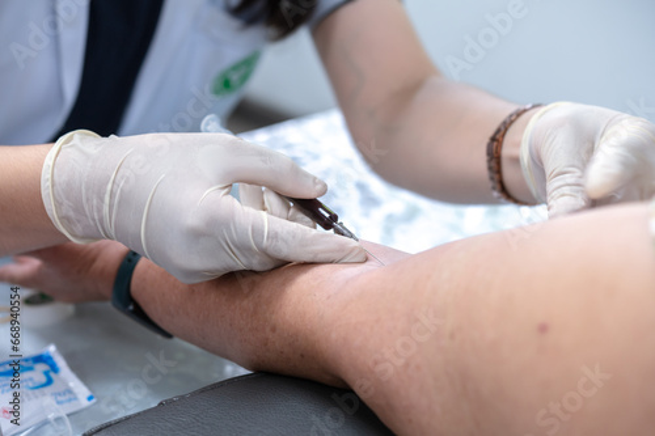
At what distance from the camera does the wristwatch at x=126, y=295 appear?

~23.8 inches

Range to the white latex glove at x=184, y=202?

~20.1 inches

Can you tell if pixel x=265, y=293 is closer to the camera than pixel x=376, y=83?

yes

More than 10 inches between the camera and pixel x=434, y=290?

yes

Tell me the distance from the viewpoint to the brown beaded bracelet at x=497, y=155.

~25.3 inches

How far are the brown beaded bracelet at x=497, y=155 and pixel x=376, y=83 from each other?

~5.3 inches

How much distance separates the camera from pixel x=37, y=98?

~26.5 inches

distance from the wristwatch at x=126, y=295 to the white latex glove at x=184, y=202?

~4.8 inches

